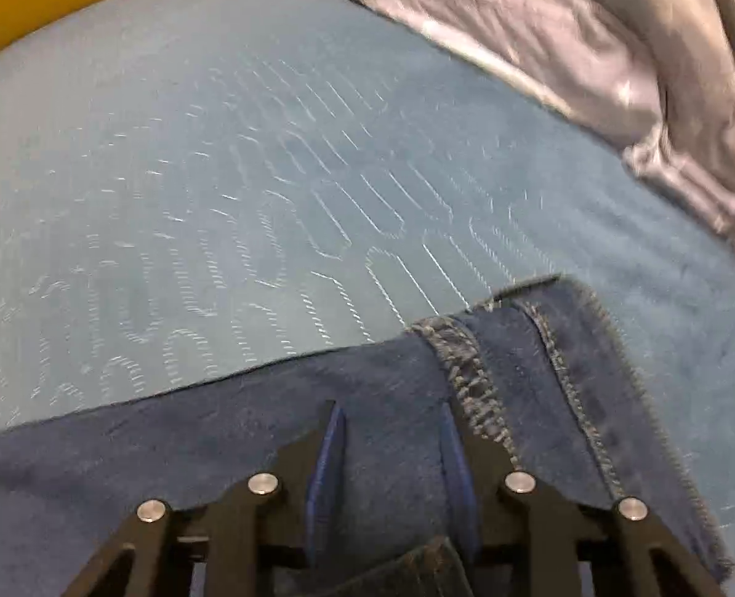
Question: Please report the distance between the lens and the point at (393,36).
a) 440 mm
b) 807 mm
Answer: a

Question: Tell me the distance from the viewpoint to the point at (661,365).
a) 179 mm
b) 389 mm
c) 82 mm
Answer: a

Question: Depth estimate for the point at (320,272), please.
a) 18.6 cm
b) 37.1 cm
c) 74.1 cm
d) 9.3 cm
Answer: a

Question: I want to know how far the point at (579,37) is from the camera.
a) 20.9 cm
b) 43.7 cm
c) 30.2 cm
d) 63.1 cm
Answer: c

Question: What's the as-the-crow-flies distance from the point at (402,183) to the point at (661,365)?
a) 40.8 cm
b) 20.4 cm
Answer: b

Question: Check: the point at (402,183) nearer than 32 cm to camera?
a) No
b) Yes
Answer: b

